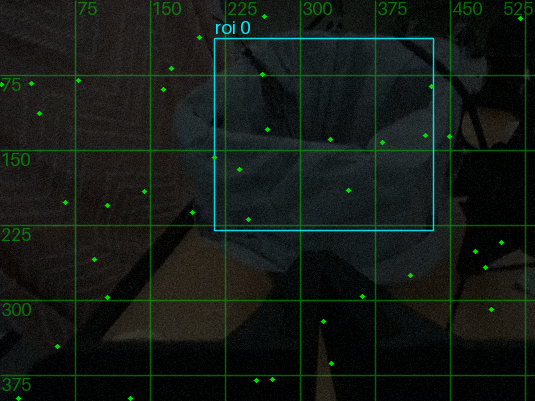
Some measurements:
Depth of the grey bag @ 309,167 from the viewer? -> Around 211 millimeters.
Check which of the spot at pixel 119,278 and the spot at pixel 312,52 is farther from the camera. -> The spot at pixel 119,278.
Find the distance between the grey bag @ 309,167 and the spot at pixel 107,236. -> Around 1116 millimeters.
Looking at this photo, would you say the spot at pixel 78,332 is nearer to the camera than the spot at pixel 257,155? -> Nope.
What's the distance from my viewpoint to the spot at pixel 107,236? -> Around 1182 millimeters.
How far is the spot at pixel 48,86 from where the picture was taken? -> Around 932 millimeters.
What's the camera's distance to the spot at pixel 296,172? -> Around 217 millimeters.
